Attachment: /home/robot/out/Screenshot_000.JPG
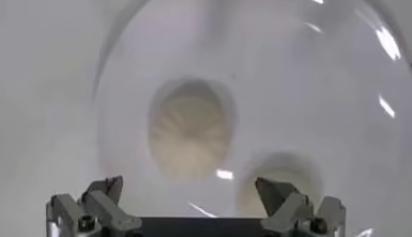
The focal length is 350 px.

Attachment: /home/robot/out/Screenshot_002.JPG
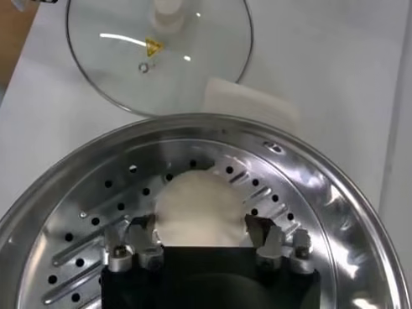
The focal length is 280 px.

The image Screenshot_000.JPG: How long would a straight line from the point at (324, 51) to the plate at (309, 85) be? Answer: 1.5 in
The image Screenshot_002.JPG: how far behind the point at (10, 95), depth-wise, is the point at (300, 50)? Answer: 5.0 in
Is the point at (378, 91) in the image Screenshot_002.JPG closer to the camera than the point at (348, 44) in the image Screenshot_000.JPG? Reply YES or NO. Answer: NO
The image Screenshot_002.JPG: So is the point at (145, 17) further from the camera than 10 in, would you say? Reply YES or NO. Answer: YES
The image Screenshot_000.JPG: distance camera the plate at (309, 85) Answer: 14.8 in
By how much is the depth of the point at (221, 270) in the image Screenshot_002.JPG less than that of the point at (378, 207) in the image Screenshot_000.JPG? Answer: 10.0 in
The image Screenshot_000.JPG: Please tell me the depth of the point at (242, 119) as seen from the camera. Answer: 14.7 in
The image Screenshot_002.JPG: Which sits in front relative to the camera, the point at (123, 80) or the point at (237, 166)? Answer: the point at (237, 166)
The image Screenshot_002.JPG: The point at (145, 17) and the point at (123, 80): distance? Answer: 4.3 in
